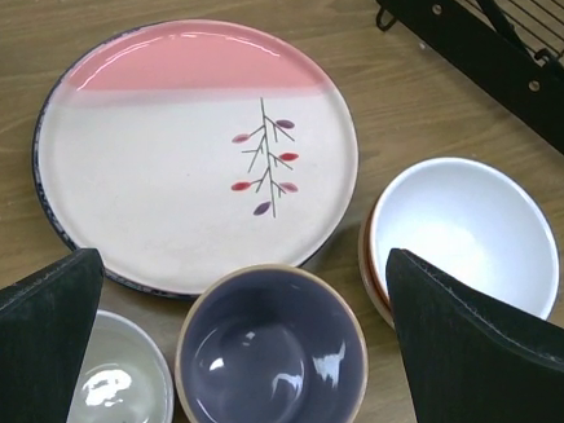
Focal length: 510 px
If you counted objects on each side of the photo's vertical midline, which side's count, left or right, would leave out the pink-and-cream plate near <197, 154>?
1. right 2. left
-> 1.
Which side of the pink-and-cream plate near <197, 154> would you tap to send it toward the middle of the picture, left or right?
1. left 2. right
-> 1.
